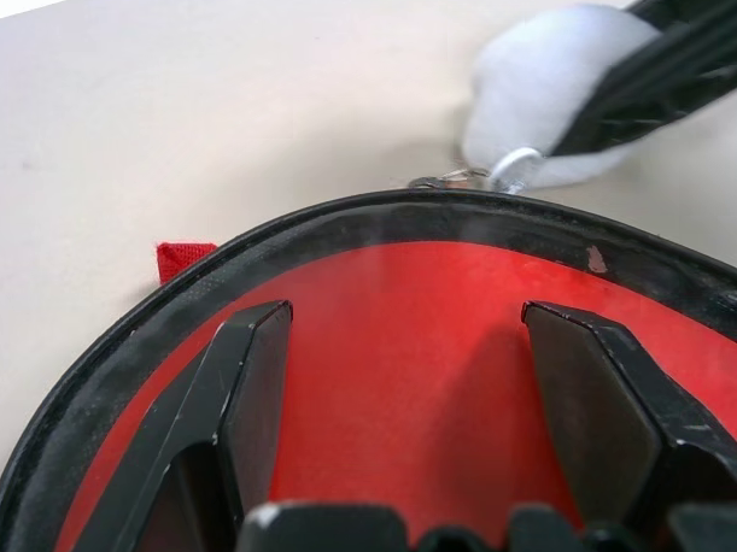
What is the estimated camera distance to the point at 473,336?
11.3cm

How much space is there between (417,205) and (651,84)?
0.070 metres

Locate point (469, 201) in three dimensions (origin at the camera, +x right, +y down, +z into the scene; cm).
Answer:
(2.9, -2.1, 13.7)

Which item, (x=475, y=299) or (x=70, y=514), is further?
(x=475, y=299)

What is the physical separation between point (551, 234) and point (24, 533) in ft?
0.440

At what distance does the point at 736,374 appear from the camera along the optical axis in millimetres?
105

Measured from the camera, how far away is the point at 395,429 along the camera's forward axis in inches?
3.90

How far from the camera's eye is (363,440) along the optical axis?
9.8 cm

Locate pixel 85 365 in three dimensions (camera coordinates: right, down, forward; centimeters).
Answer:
(-6.0, 1.9, 10.0)

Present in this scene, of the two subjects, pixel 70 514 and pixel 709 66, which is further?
pixel 709 66

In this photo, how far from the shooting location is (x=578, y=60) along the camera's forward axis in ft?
0.436

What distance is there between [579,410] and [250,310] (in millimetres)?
65

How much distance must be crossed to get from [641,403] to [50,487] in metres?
0.102

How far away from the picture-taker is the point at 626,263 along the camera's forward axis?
12.4 cm

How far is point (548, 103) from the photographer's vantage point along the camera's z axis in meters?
0.137

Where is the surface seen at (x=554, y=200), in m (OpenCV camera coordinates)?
(0.063, -0.026, 0.162)

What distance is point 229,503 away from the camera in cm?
6.4

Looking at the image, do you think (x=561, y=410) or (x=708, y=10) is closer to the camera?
(x=561, y=410)

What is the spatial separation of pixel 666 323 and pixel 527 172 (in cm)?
6.3

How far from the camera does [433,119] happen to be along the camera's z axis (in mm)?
197
